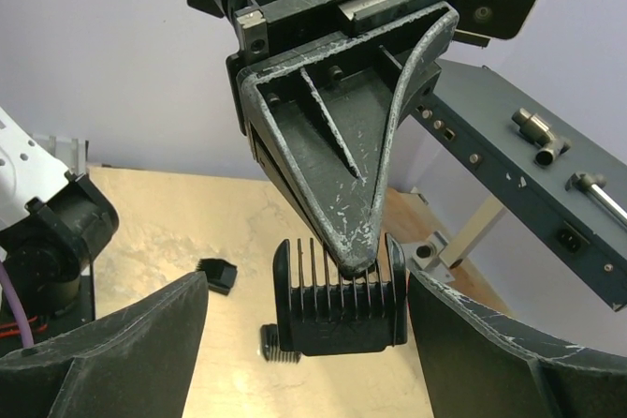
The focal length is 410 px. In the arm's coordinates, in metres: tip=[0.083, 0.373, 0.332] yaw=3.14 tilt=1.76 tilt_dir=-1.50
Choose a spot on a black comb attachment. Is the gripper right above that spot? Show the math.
Black comb attachment: at (342, 314)
Where the gripper would land: (304, 289)
Error right in the picture ≈ 0.015 m
Error up in the picture ≈ -0.007 m
Picture right, in the arm's axes = (cos(yaw), sin(yaw)) = (cos(3.14), sin(3.14)) = (-1.000, 0.002)
Picture up, in the arm's axes = (-sin(yaw), cos(yaw)) = (-0.002, -1.000)
Move = error right × picture right + error up × picture up = 0.015 × (-1.000, 0.002) + (-0.007) × (-0.002, -1.000) = (-0.015, 0.007) m
Goal = tip + move = (0.083, 0.373) + (-0.015, 0.007) = (0.068, 0.380) m
Length of the move = √((-0.015)² + 0.007²) = 0.017 m
Lined up (within 0.02 m)? 0.017 < 0.02, so yes
